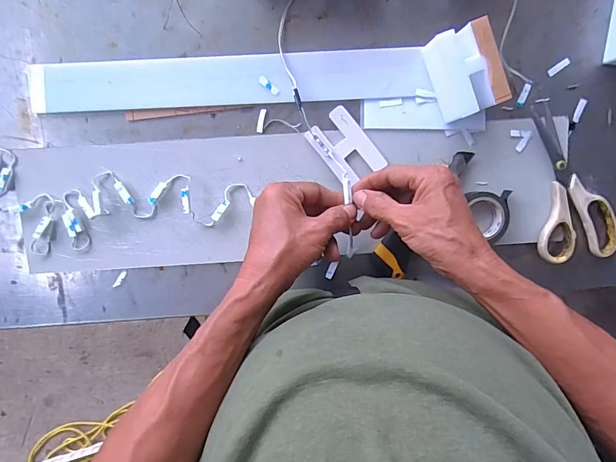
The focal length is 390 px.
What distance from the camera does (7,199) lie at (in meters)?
0.43

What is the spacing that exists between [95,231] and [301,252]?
253 mm

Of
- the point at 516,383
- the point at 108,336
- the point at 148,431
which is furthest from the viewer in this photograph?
the point at 108,336

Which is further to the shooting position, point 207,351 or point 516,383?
point 207,351

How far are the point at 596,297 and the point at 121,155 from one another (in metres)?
1.39

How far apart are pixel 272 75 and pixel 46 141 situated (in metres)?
0.26

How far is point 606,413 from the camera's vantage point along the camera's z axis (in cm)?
28.6

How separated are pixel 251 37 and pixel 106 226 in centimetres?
26.0

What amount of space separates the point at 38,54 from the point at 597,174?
2.059 ft

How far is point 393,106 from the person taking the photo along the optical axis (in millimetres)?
425

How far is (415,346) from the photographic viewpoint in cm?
25.5

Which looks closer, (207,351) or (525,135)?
(207,351)

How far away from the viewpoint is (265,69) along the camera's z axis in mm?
415

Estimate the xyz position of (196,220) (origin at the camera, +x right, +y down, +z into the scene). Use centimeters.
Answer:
(-12.4, -1.2, 43.5)

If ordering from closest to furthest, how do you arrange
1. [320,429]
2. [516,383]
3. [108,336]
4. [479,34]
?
[320,429] < [516,383] < [479,34] < [108,336]

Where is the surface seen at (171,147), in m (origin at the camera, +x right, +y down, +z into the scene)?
(-0.150, -0.091, 0.428)

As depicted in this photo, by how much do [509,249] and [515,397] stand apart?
0.24m

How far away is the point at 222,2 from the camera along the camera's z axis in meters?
0.41

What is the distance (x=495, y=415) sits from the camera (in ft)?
0.72

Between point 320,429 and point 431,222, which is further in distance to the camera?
point 431,222

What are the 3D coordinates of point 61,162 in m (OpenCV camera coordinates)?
(-0.269, -0.075, 0.426)

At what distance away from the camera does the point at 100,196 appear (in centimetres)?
42.2

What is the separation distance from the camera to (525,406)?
0.812 feet
